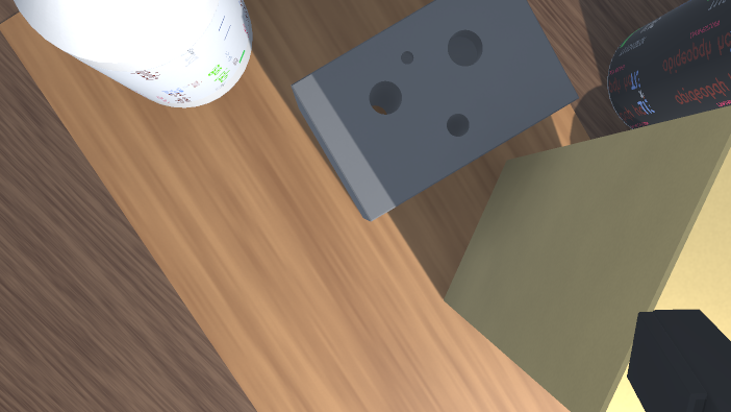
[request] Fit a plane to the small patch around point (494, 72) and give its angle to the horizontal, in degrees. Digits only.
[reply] 0
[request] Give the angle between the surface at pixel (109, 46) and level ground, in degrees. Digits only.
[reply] 57
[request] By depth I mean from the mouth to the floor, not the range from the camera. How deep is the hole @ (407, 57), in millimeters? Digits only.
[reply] 3
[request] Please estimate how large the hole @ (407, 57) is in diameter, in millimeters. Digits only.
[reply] 5
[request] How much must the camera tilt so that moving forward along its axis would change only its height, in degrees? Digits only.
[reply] 3
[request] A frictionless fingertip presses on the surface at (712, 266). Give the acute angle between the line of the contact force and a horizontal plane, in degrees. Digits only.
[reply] 90
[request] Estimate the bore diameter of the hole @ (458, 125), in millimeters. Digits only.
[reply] 9
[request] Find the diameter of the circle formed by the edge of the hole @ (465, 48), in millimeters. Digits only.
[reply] 13
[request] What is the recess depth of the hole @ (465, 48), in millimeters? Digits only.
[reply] 11
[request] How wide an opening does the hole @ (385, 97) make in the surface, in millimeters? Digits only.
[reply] 12
